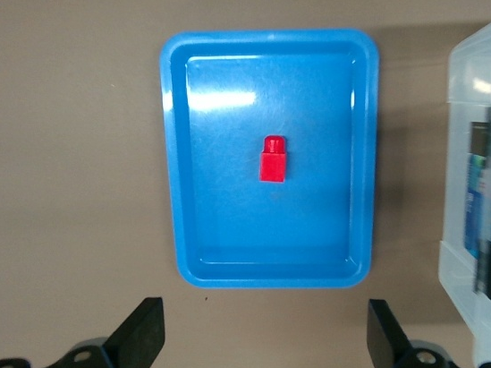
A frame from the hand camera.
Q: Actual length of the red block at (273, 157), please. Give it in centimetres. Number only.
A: 5.8
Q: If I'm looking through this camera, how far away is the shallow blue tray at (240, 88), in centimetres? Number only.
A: 44.7
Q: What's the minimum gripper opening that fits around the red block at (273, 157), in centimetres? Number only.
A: 3.1
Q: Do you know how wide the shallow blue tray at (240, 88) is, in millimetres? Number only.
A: 262
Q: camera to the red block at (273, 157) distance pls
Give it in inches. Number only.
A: 17.1
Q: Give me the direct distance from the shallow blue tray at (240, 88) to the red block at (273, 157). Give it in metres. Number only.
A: 0.101
